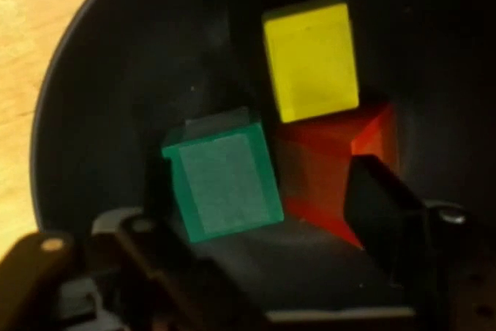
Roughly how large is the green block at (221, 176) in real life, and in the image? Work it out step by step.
Real size ~ 4.5 cm
Edges: (206, 117), (235, 232)
Size in pixels = sqrt((235 - 206)**2 + (232 - 117)**2) = 119 px
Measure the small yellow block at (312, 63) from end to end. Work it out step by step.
Real size ~ 3.9 cm
Edges: (301, 4), (323, 114)
Size in pixels = sqrt((323 - 301)**2 + (114 - 4)**2) = 112 px
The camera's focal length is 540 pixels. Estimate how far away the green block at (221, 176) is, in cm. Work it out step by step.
Distance from the camera = focal length * real size / size in pixels = 540 * 4.5 / 119 = 20.4 cm
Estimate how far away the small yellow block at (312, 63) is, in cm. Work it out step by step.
Distance from the camera = focal length * real size / size in pixels = 540 * 3.9 / 112 = 18.8 cm
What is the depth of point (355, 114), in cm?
20.1
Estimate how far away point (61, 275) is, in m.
0.104
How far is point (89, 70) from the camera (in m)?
0.176
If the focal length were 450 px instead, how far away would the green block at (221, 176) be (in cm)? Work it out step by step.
Distance from the camera = focal length * real size / size in pixels = 450 * 4.5 / 119 = 17.0 cm
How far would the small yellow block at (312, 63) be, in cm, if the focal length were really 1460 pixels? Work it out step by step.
Distance from the camera = focal length * real size / size in pixels = 1460 * 3.9 / 112 = 50.8 cm
